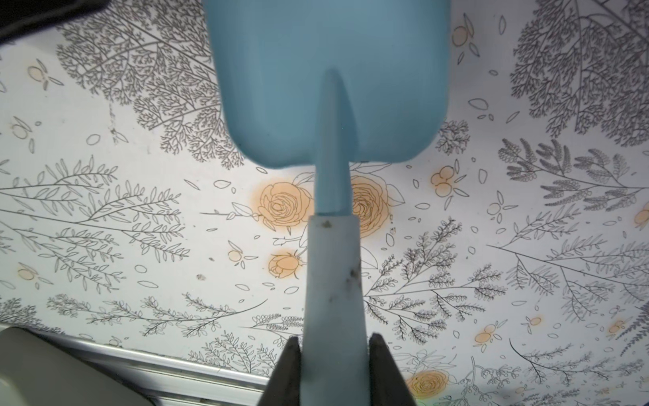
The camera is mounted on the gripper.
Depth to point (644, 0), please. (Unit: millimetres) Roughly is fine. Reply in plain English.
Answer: Approximately 117 mm.
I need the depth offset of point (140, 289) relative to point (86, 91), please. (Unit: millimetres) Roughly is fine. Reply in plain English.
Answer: That's about 50 mm.
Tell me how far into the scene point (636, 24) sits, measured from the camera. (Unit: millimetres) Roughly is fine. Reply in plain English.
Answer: Roughly 121 mm.
